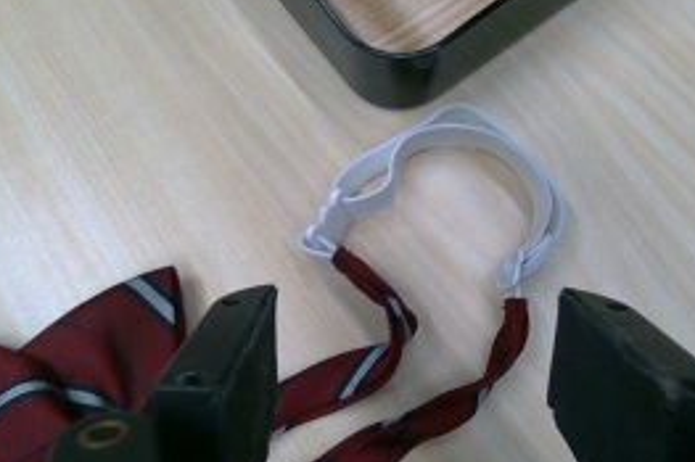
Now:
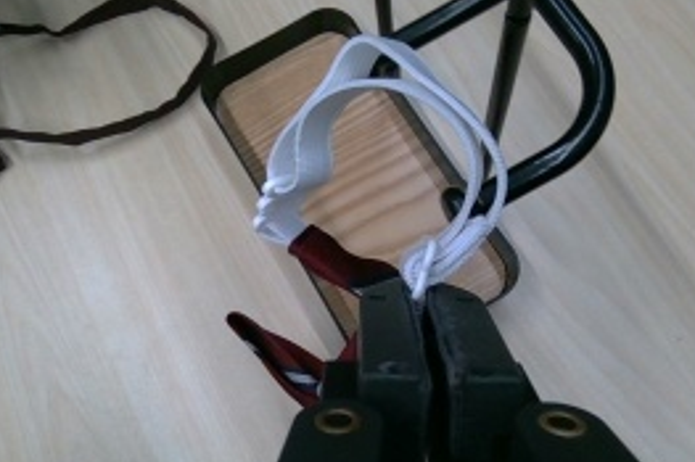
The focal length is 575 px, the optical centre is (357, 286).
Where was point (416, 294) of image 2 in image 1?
moved
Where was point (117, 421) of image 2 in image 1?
out of view
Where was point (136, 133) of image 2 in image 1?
out of view
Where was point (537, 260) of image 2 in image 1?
out of view
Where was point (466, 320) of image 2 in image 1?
on the gripper
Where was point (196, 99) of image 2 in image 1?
out of view
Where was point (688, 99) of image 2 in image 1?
out of view
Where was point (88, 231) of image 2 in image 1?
out of view
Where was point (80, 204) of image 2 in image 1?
out of view
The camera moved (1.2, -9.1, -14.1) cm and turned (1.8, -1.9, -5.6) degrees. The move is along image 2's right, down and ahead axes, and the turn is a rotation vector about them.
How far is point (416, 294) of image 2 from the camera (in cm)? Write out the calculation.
Match in image 1: it moved, so can't triangulate
Depth ≈ 11.5 cm
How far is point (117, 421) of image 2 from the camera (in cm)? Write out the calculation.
Match in image 1: out of view, so can't triangulate
Depth ≈ 31.8 cm
